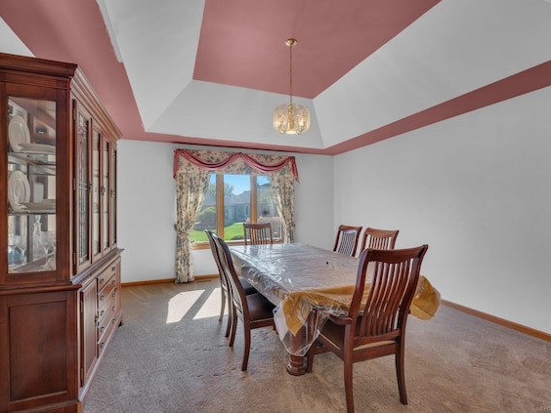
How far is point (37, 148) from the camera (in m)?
1.750
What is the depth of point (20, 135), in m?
1.702
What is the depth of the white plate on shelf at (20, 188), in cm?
170.6
